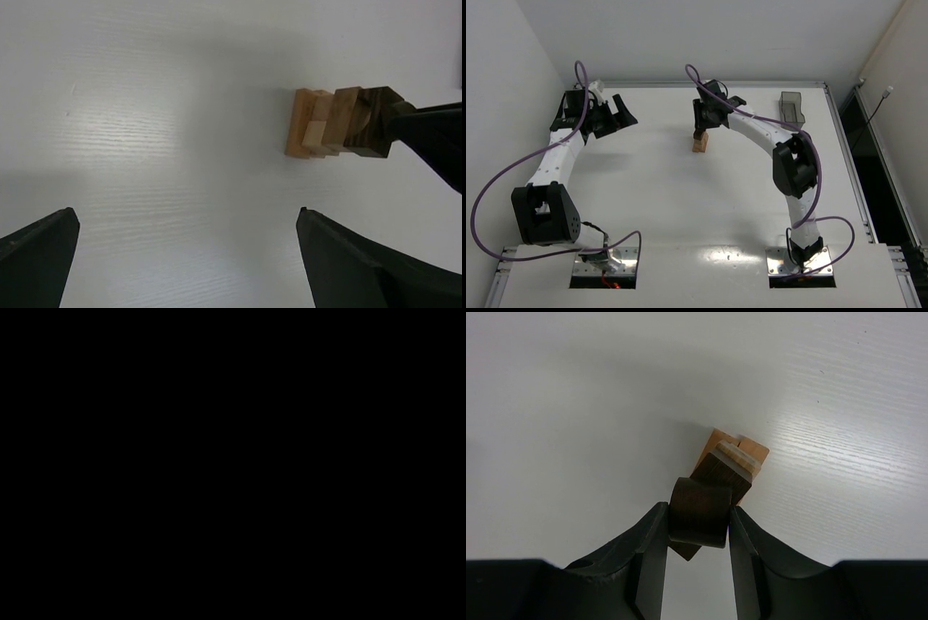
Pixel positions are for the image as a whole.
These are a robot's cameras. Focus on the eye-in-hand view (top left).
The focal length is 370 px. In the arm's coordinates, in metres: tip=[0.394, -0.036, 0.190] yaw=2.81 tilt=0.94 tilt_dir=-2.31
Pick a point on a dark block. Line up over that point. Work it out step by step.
Dark block: pixel (373, 118)
Going straight down, the gripper lands at: (88, 186)
Offset right in the picture: about 0.235 m
Offset up in the picture: about 0.059 m
Picture right, in the arm's axes = (cos(yaw), sin(yaw)) = (cos(2.81), sin(2.81)) = (-0.946, 0.326)
Picture up, in the arm's axes = (-sin(yaw), cos(yaw)) = (-0.326, -0.946)
Move = offset right * picture right + offset up * picture up = 0.235 * (-0.946, 0.326) + 0.059 * (-0.326, -0.946) = (-0.242, 0.021) m
New position = tip + move = (0.394, -0.036) + (-0.242, 0.021) = (0.152, -0.015) m
Distance to move = sqrt((-0.242)^2 + 0.021^2) = 0.243 m
Lined up already (within 0.02 m)? 0.243 >= 0.02, so no
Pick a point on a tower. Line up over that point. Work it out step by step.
Tower: pixel (317, 123)
Going straight down, the gripper lands at: (88, 186)
Offset right in the picture: about 0.232 m
Offset up in the picture: about 0.059 m
Picture right, in the arm's axes = (cos(yaw), sin(yaw)) = (cos(2.81), sin(2.81)) = (-0.946, 0.326)
Picture up, in the arm's axes = (-sin(yaw), cos(yaw)) = (-0.326, -0.946)
Move = offset right * picture right + offset up * picture up = 0.232 * (-0.946, 0.326) + 0.059 * (-0.326, -0.946) = (-0.239, 0.020) m
New position = tip + move = (0.394, -0.036) + (-0.239, 0.020) = (0.155, -0.016) m
Distance to move = sqrt((-0.239)^2 + 0.020^2) = 0.240 m
Lined up already (within 0.02 m)? 0.240 >= 0.02, so no
